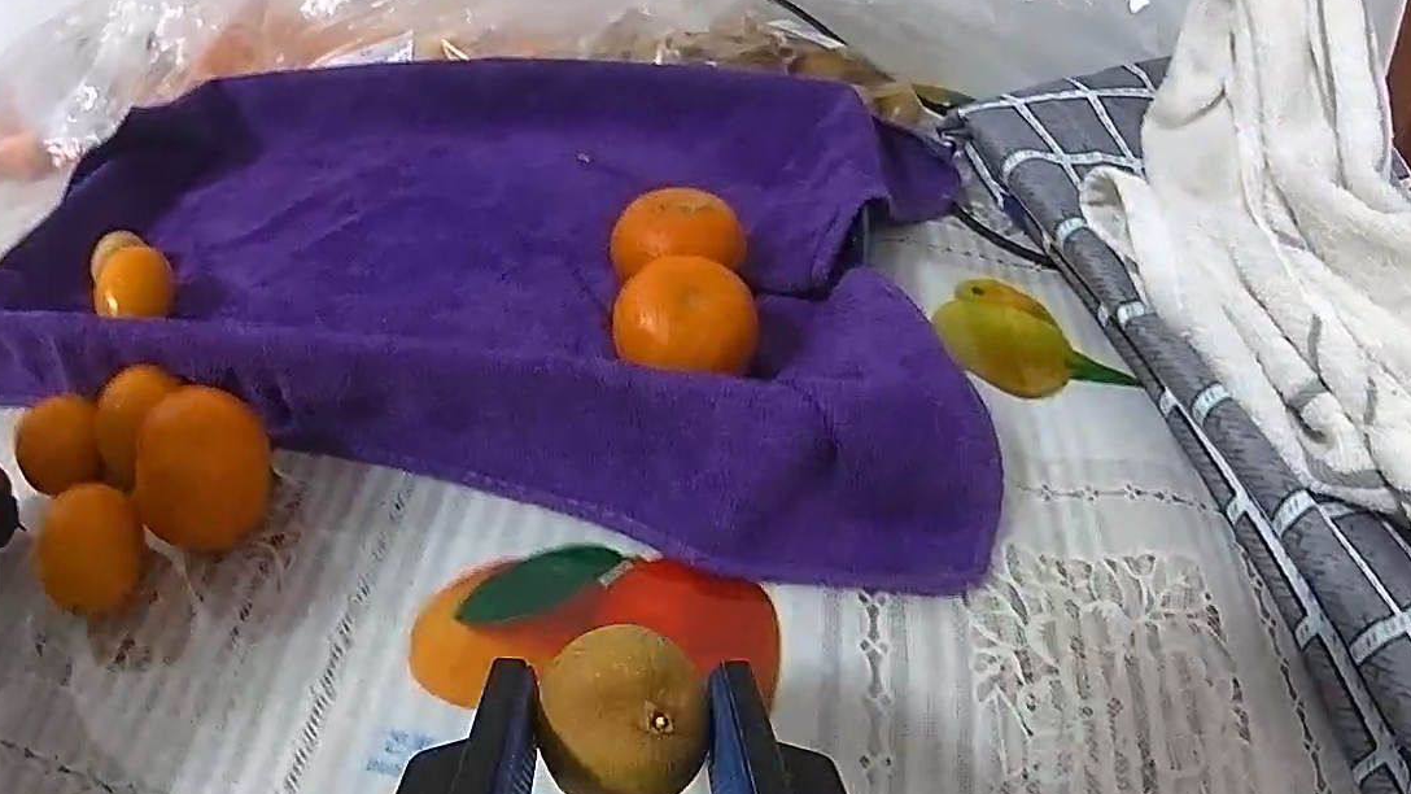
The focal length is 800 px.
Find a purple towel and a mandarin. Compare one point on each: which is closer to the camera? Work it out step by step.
Purple towel: pixel (385, 244), depth: about 28.3 cm
Mandarin: pixel (681, 314), depth: about 20.5 cm
Depths: 20.5 < 28.3
Answer: mandarin
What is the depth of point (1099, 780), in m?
0.14
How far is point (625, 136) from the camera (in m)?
0.33
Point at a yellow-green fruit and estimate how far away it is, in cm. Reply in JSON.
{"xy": [623, 701], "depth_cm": 10.6}
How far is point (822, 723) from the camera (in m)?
0.16
